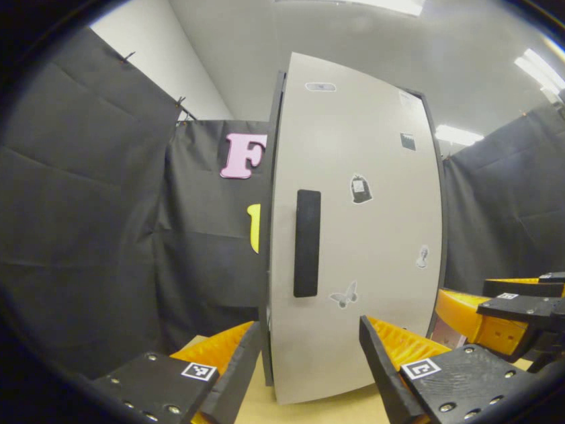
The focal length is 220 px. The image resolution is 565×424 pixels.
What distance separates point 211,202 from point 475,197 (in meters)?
1.686

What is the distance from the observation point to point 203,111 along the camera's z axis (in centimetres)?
183.8

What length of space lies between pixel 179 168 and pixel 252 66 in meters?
1.691

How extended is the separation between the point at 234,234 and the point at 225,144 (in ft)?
1.934

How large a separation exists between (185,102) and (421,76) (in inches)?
91.85

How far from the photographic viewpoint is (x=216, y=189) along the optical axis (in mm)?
1059

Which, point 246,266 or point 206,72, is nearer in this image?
point 246,266

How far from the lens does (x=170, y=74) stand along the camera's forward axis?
1.241 meters

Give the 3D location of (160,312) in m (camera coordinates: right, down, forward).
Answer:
(-0.634, 0.569, 0.849)

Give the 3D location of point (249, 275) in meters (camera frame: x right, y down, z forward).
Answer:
(-0.155, 0.331, 0.939)

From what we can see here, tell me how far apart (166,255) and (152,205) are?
0.280 metres

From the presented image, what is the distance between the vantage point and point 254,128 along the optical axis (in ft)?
3.895

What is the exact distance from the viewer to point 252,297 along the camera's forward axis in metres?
0.914

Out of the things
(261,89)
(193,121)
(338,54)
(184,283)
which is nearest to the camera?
(184,283)

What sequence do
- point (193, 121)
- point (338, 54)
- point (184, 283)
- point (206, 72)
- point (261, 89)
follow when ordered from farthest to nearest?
point (261, 89)
point (206, 72)
point (338, 54)
point (193, 121)
point (184, 283)

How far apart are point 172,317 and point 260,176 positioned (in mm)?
958

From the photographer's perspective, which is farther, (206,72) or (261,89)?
(261,89)

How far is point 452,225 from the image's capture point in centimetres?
103.4

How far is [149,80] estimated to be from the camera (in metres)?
0.817

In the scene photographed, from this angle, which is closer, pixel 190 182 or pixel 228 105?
pixel 190 182

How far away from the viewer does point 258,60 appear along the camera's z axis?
1.705 m

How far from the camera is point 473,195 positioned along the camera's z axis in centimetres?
105.6

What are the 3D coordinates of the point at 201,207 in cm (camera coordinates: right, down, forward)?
(-39.7, -2.1, 100.4)
